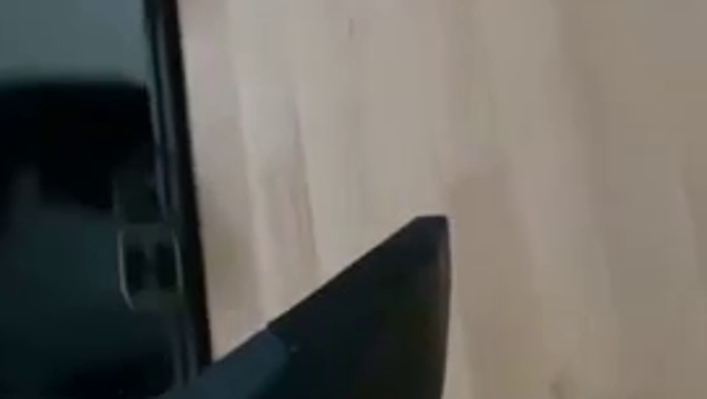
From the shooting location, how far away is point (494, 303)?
48.9cm

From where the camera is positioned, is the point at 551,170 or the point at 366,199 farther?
the point at 366,199

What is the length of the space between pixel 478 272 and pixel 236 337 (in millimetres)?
190

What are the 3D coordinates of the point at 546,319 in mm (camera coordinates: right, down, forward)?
(109, 68, 470)

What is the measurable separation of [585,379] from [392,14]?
25.6 cm

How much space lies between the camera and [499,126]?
0.493 metres

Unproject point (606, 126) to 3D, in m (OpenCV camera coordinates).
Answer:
(0.140, -0.040, 0.452)

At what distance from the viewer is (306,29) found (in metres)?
0.584

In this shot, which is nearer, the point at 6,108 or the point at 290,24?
the point at 290,24

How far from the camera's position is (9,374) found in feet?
2.409

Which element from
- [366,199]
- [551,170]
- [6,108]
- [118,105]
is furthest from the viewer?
[6,108]

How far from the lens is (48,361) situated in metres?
0.712

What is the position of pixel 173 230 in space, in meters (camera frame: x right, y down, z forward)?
(-0.117, 0.019, 0.614)

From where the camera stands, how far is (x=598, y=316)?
451 mm

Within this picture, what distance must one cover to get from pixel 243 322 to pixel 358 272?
52.1 centimetres

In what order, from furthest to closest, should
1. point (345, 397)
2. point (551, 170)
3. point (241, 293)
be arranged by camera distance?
point (241, 293) → point (551, 170) → point (345, 397)

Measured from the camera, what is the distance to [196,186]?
0.635 metres

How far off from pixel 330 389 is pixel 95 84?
0.672m

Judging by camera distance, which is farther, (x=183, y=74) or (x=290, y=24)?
(x=183, y=74)

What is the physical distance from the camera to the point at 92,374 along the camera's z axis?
685 millimetres

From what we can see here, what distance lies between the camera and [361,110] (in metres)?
0.553

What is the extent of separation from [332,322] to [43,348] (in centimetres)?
68.3

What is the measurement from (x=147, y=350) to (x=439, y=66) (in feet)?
0.983
